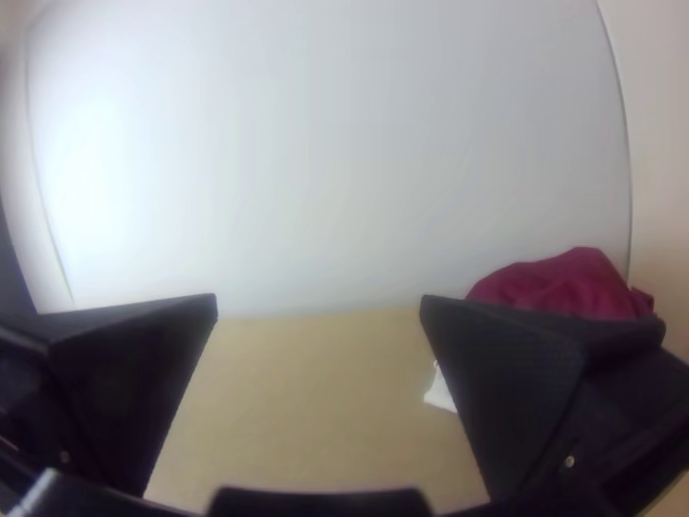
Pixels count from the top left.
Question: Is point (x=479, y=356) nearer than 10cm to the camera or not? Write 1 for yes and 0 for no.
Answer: 1

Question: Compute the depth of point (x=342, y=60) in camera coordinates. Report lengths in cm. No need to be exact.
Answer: The camera is 57cm from point (x=342, y=60).

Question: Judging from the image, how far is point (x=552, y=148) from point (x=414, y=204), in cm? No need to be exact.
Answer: That's roughly 33cm.

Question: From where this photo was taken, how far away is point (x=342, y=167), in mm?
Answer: Around 650mm.

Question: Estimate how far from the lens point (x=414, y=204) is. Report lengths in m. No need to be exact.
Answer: The camera is 0.65m from point (x=414, y=204).

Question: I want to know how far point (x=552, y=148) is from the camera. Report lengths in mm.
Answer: 559mm or so.

